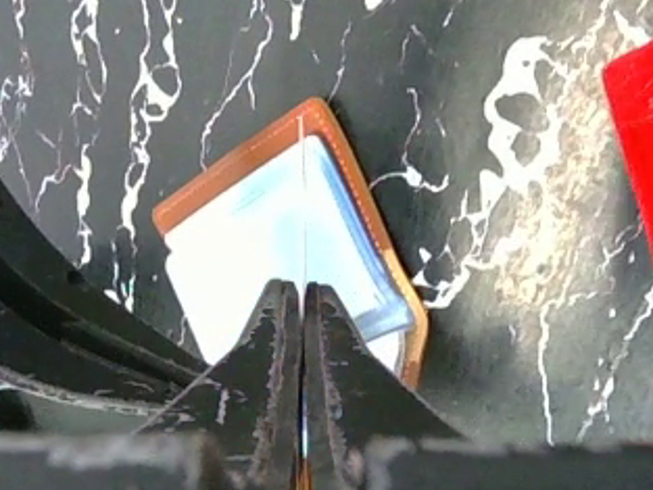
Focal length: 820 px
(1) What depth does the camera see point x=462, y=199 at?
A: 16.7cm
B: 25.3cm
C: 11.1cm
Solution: B
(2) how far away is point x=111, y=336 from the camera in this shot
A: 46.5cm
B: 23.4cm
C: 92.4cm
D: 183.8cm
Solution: B
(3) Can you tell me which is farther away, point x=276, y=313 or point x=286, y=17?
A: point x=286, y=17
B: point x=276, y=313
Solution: A
